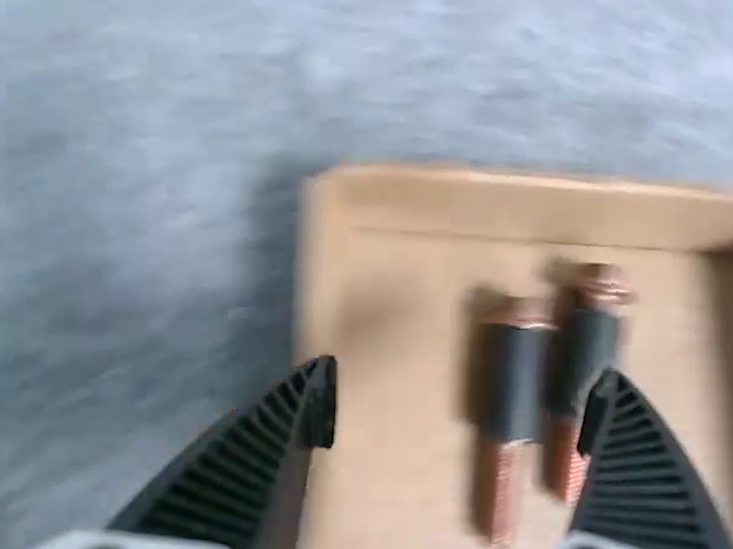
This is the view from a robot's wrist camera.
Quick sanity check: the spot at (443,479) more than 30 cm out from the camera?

Nope

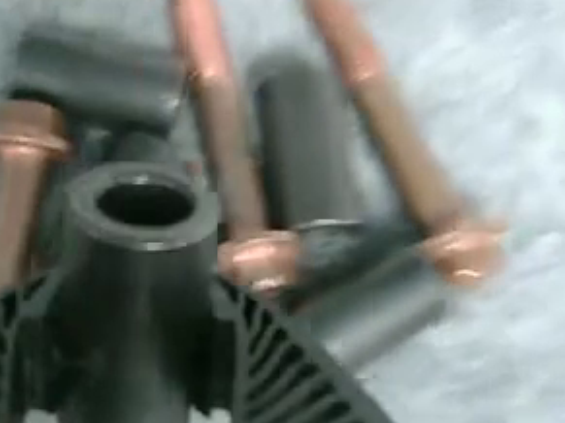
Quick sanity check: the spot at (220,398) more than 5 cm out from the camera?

Yep

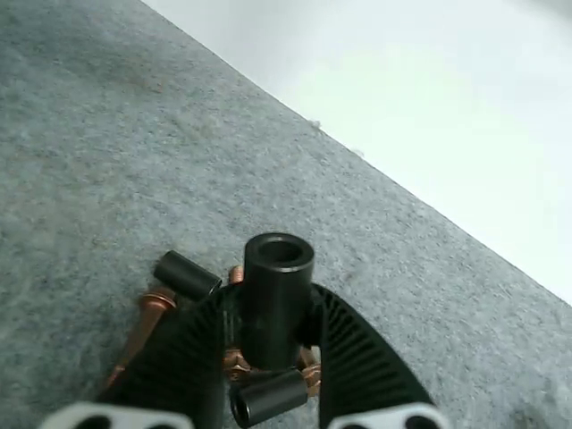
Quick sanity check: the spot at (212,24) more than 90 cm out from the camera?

Nope

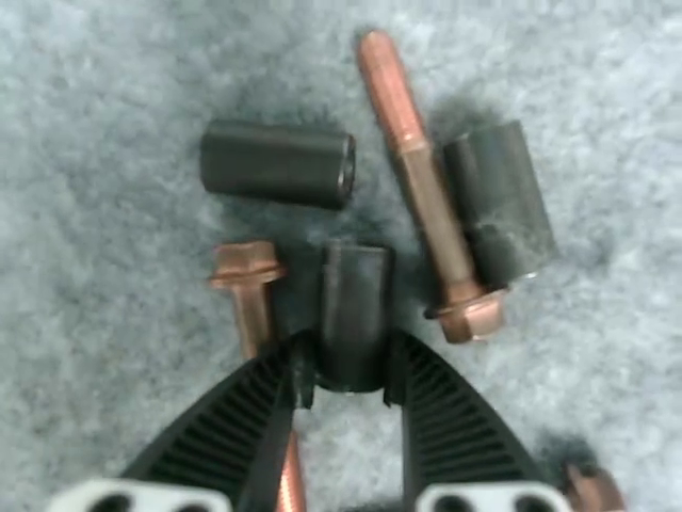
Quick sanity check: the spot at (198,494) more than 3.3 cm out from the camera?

Yep

